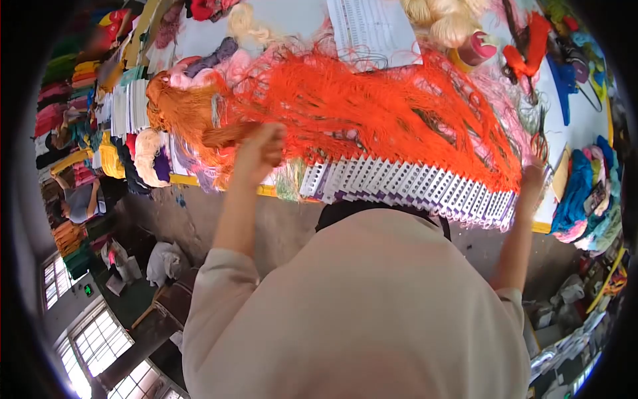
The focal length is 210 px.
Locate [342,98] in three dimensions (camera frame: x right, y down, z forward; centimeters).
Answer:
(4.3, -26.8, 48.2)

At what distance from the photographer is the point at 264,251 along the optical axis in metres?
1.702

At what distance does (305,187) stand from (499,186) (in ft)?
1.944

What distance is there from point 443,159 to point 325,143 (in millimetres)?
326

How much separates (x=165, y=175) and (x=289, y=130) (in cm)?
78.8

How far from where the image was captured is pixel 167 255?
190.6 centimetres

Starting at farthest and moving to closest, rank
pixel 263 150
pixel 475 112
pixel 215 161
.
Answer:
pixel 215 161 > pixel 475 112 > pixel 263 150

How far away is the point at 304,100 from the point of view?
20.43 inches

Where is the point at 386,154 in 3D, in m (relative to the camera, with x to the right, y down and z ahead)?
(0.159, -0.125, 0.510)

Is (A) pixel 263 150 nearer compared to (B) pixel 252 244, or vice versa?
(A) pixel 263 150

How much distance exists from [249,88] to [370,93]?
1.174ft

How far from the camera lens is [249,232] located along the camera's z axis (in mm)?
394

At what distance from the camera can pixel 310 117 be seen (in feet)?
1.759

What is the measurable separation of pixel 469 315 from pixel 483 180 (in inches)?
18.23

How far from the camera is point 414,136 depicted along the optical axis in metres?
0.478

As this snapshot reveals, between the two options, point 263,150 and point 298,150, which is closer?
point 263,150

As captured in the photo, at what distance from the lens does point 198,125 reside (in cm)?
52.4

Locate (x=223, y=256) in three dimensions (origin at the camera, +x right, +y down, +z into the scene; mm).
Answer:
(-192, 102, 341)

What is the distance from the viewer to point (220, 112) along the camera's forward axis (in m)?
0.536

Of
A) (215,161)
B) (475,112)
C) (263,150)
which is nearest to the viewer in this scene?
(263,150)

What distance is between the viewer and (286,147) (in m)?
0.591

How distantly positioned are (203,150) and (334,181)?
462 mm

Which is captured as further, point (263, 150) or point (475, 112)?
point (475, 112)
